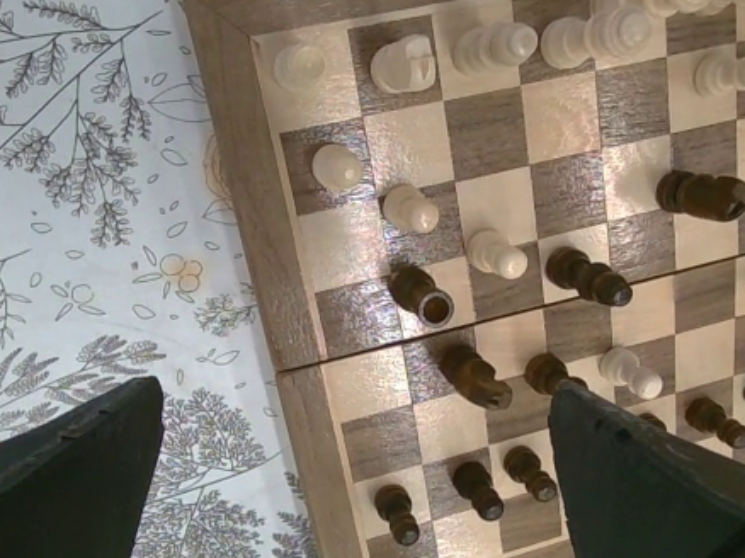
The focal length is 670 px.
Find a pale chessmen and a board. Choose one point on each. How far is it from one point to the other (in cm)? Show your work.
Pale chessmen: pixel (490, 48), depth ≈ 21.2 cm
Board: pixel (551, 157), depth ≈ 25.7 cm
Offset across the image ≈ 4.1 cm
Depth offset = 25.7 - 21.2 = 4.5 cm
Total distance = sqrt(offset across the image^2 + depth offset^2) = sqrt(4.1^2 + 4.5^2) = 6.1 cm
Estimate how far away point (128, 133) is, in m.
0.247
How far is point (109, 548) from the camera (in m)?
0.119
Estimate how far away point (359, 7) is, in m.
0.228
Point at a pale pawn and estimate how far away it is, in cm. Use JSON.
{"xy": [490, 252], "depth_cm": 24.6}
